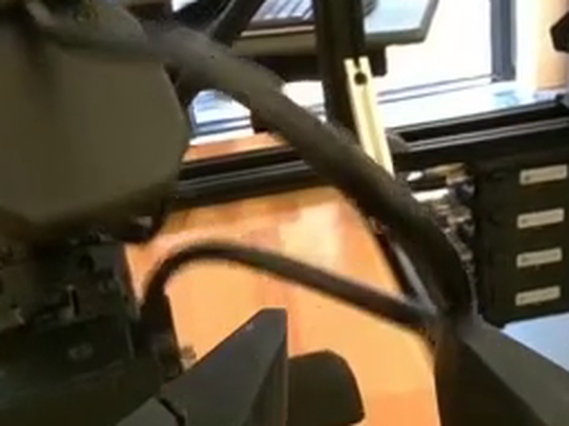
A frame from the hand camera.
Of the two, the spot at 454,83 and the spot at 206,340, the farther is the spot at 454,83.
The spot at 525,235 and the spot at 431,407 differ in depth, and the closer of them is the spot at 431,407.
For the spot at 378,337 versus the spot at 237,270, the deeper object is the spot at 237,270.
